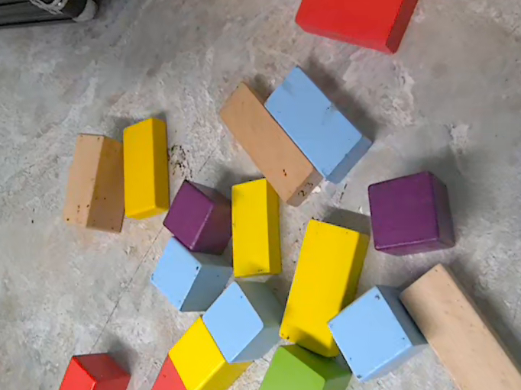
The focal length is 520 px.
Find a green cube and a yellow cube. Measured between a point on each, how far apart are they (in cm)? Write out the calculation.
Green cube: at (305, 382), depth ~ 24.2 cm
Yellow cube: at (148, 182), depth ~ 33.8 cm
Difference in the image plane ~ 13.4 cm
Depth difference = 33.8 - 24.2 = 9.6 cm
Distance = sqrt(difference in the image plane**2 + depth difference**2) = sqrt(13.4**2 + 9.6**2) = 16.5 cm
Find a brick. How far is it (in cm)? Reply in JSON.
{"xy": [357, 8], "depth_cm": 27.1}
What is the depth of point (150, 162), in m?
0.341
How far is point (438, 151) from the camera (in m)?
0.254
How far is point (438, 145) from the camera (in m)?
0.254
